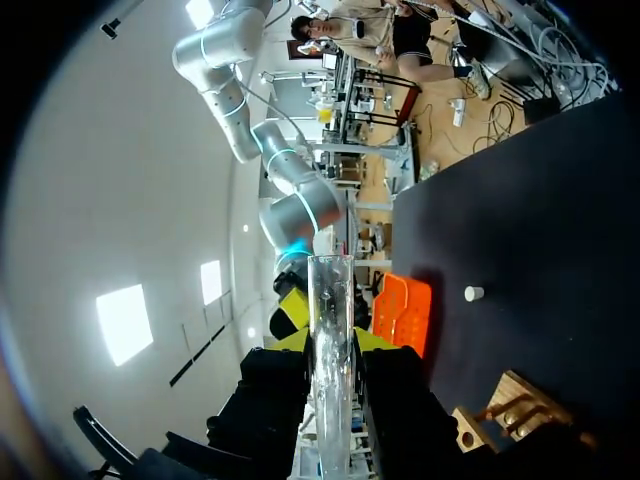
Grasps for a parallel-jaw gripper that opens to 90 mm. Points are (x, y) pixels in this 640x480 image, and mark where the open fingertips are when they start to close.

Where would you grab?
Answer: [[477, 278], [479, 306]]

